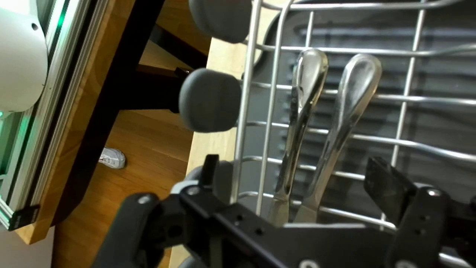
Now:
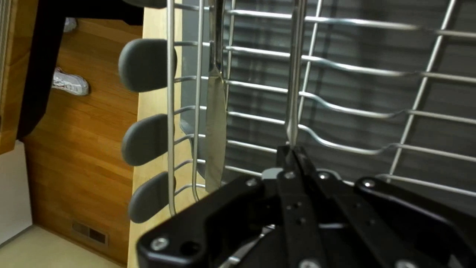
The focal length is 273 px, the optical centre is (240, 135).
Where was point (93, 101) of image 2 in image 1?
[127, 175]
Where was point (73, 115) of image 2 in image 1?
[106, 187]
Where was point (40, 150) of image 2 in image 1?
[69, 220]
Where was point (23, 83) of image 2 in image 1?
[69, 172]
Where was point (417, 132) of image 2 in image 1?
out of view
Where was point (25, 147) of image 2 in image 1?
[55, 217]
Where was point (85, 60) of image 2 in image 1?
[125, 136]
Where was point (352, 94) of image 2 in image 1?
hidden
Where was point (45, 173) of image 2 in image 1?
[69, 245]
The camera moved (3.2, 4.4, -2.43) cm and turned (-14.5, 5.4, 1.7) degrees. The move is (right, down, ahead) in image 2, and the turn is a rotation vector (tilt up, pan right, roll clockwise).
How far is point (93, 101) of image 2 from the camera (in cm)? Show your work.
Match in image 1: (127, 175)
Lens distortion: small
Without the rotation = (127, 175) rotated by (14.5, -5.4, -1.7) degrees = (97, 110)
Shift in y = 110 − 101 = 9 px, too small to triangulate
Depth ≈ 157.0 cm
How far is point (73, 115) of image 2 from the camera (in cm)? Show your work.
Match in image 1: (106, 187)
Lens distortion: small
Without the rotation = (106, 187) rotated by (14.5, -5.4, -1.7) degrees = (76, 123)
Shift in y = 123 − 115 = 8 px, too small to triangulate
Depth ≈ 166.0 cm
